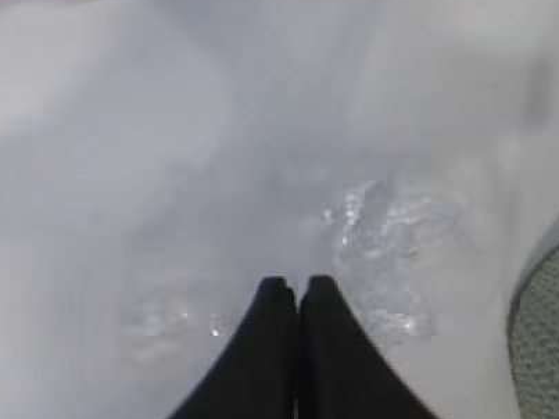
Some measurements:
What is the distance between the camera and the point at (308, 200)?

Estimated at 184mm.

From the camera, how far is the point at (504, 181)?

Estimated at 207mm.

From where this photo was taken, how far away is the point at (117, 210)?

167mm.

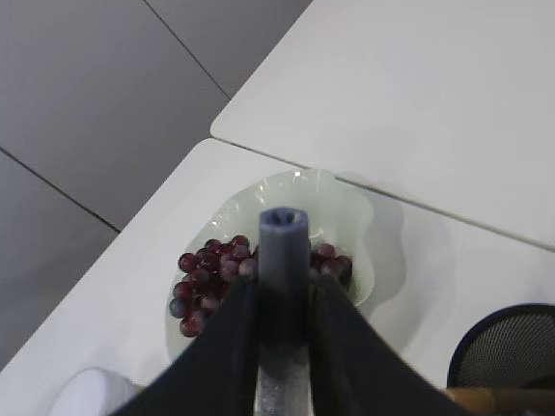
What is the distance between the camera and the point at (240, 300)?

Estimated at 102mm.

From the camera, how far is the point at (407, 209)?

Estimated at 453mm.

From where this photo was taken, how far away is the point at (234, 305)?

100mm.

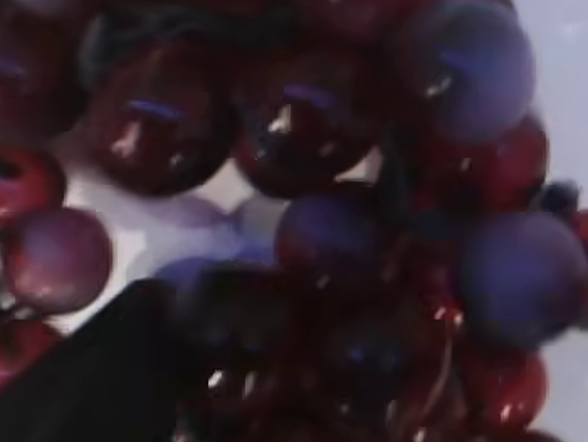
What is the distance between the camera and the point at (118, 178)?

Estimated at 108mm.

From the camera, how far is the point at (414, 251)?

Estimated at 114mm.

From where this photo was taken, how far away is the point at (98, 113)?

105mm.

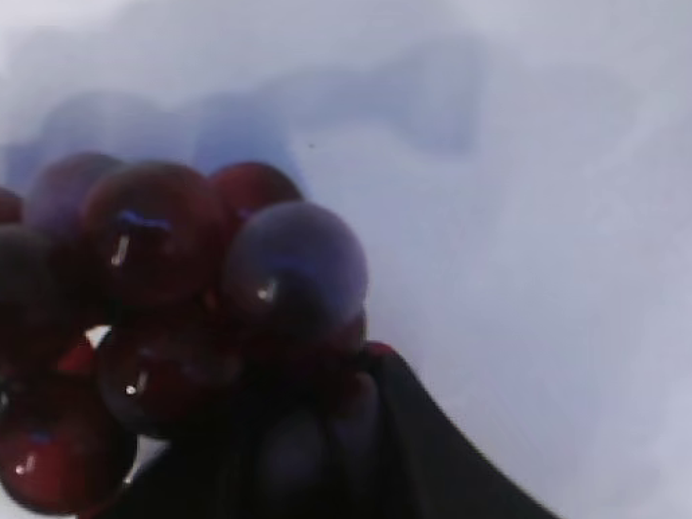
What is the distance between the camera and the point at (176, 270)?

Estimated at 83mm.

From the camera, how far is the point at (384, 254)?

Estimated at 135mm.

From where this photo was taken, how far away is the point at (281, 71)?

118mm.

